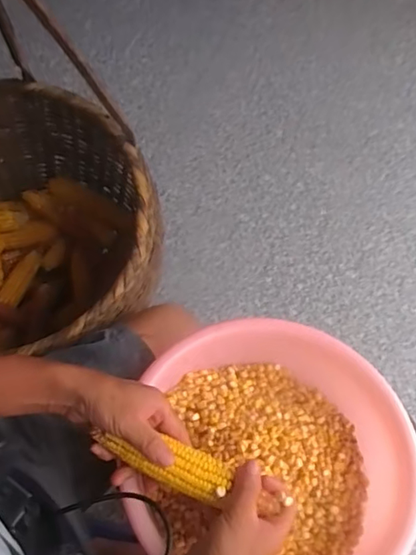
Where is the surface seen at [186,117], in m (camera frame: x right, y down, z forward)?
(-0.055, -0.390, 1.344)

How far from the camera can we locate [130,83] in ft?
4.67

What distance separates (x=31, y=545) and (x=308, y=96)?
50.23 inches

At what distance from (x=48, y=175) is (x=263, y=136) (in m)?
0.56

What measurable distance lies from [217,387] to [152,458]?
0.569 ft

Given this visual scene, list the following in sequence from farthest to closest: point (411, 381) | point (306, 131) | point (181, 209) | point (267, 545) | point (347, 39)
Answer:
point (347, 39) → point (306, 131) → point (181, 209) → point (411, 381) → point (267, 545)

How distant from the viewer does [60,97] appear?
862 mm

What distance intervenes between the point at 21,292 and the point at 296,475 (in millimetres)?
622

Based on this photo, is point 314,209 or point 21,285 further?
point 314,209

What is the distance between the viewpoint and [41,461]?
1.788 feet

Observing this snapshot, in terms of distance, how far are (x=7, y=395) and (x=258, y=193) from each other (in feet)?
2.95

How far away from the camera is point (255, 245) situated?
1201mm

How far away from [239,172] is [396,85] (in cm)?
50.2

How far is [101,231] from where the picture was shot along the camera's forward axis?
1009 mm

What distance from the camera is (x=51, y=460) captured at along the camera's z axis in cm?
55.4

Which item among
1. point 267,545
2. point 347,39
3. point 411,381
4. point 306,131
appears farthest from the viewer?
point 347,39

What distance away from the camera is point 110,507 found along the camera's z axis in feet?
3.04

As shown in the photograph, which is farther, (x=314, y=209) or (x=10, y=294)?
(x=314, y=209)

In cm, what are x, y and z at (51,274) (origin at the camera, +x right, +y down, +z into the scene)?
(-29.6, -0.5, 98.3)

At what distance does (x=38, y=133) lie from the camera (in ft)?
3.25

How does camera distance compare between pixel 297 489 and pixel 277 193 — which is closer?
pixel 297 489

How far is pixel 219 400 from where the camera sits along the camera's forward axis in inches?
25.04

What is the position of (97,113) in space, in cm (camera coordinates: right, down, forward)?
(-17.3, -25.2, 83.5)
